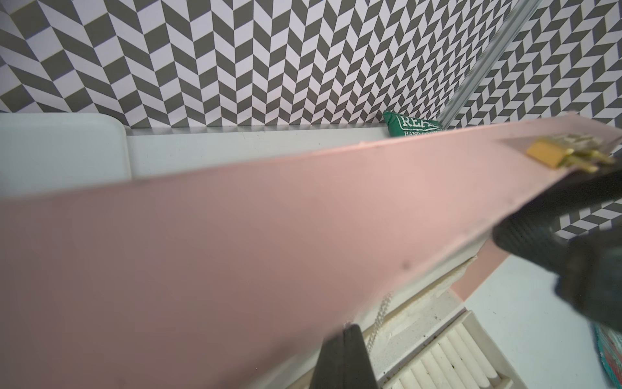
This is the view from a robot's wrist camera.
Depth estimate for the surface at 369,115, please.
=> Approximately 53.0 cm
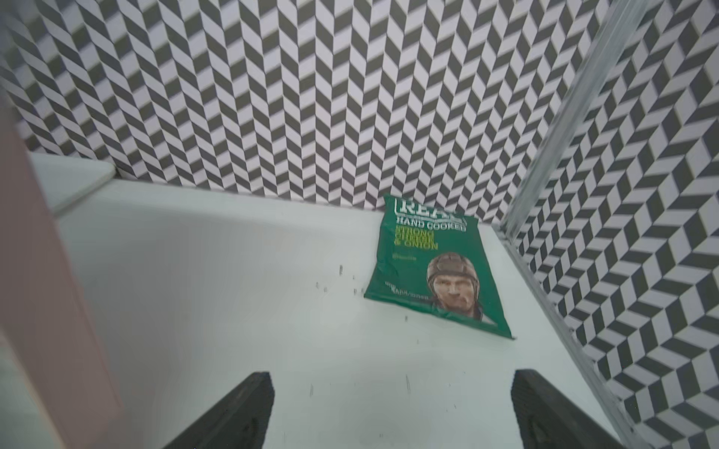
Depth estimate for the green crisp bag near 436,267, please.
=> Approximately 36.6 cm
